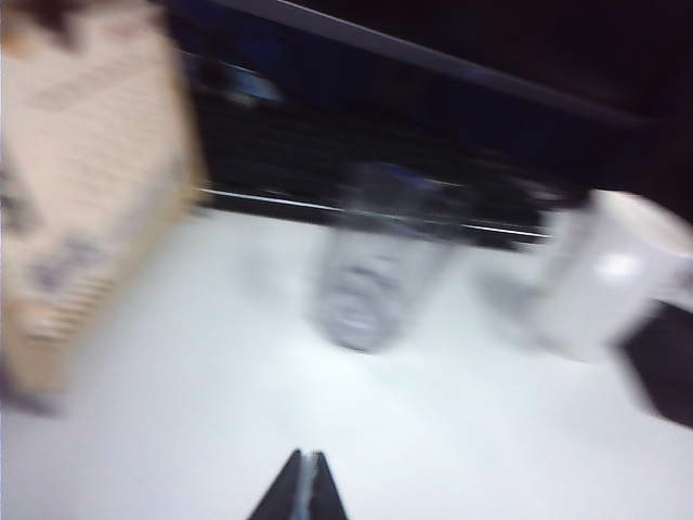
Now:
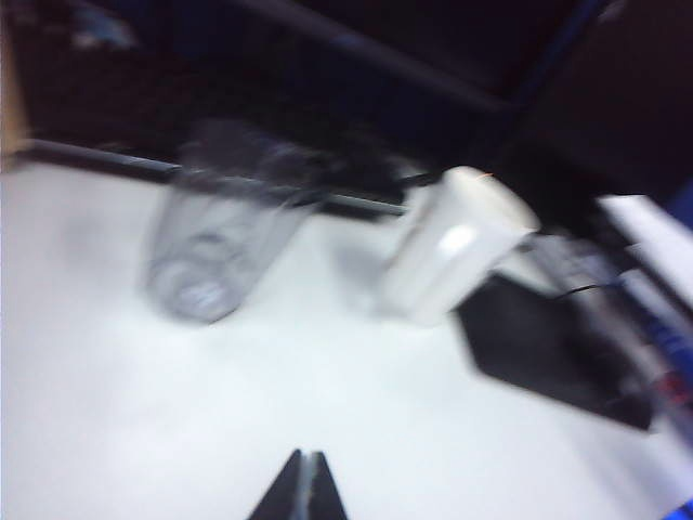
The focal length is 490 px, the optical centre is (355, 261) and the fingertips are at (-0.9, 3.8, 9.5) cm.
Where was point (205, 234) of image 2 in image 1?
[363, 268]
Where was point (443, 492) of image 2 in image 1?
out of view
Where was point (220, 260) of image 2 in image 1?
[377, 291]
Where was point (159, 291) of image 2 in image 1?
[325, 320]
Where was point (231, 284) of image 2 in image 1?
[387, 313]
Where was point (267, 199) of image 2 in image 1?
[415, 235]
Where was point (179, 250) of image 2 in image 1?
[341, 283]
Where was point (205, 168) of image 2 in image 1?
[364, 209]
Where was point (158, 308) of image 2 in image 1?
[326, 335]
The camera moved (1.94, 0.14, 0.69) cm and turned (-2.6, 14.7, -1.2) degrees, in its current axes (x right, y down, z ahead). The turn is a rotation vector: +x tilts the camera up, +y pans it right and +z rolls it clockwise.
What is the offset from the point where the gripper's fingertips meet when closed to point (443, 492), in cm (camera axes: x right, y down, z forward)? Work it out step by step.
Same point in image 1: out of view, so can't triangulate
Depth: about 31.0 cm
Right of the camera = (x - centre x) * depth / focal length = (443 - 355) * 31.0 / 490 = 5.6 cm
Down from the camera = (y - centre y) * depth / focal length = (492 - 261) * 31.0 / 490 = 14.6 cm
From the fingertips = (right, down, depth) - fingertips = (5.6, 14.6, 31.0) - (-0.9, 3.8, 9.5) = (6.5, 10.8, 21.5) cm
Between the fingers? no
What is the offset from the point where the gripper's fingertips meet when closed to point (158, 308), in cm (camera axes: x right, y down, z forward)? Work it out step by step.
Same point in image 1: (326, 335)
Lens distortion: small
Without the rotation = (326, 335) rotated by (2.6, -14.7, 1.2) degrees = (194, 313)
Disparity in x = 194 - 158 = 36 px
Pixels from centre = 194 - 355 = -161 px
Depth = (focal length * move right - pixels from centre * move ahead) / disparity = (490 * 1.94 - (-161) * 0.69) / 36 = (950.6 - (-111.09)) / 36 = 1061.69 / 36 = 29.5 cm
Right of the camera = (x - centre x) * depth / focal length = (158 - 355) * 29.5 / 490 = -11.9 cm
Down from the camera = (y - centre y) * depth / focal length = (308 - 261) * 29.5 / 490 = 2.8 cm
From the fingertips = (right, down, depth) - fingertips = (-11.9, 2.8, 29.5) - (-0.9, 3.8, 9.5) = (-11.0, -1.0, 20.0) cm
Between the fingers? no
